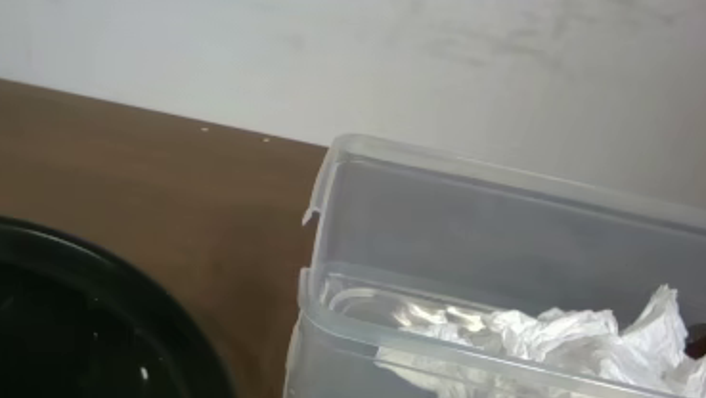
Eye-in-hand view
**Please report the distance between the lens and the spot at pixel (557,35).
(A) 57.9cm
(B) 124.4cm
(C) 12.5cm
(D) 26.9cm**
(A) 57.9cm

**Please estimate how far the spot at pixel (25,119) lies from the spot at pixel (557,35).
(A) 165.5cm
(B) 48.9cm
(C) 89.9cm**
(B) 48.9cm

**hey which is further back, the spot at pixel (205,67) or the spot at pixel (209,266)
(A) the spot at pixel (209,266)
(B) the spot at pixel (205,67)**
(B) the spot at pixel (205,67)

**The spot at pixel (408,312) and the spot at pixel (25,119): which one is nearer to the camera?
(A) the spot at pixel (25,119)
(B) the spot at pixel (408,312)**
(B) the spot at pixel (408,312)

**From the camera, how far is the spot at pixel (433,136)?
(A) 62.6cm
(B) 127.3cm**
(A) 62.6cm

